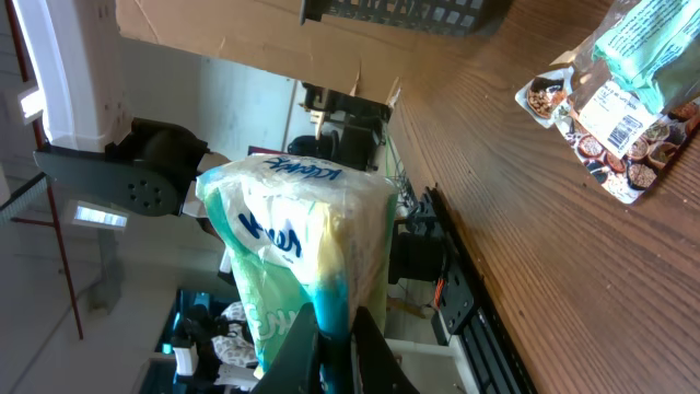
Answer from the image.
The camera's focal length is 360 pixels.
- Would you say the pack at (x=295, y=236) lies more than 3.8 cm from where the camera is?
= Yes.
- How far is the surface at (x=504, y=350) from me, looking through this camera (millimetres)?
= 357
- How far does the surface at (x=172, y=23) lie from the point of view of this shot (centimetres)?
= 82.3
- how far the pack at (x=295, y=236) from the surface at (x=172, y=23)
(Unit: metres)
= 0.935
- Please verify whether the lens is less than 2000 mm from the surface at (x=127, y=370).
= No.
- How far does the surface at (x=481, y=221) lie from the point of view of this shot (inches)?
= 18.4
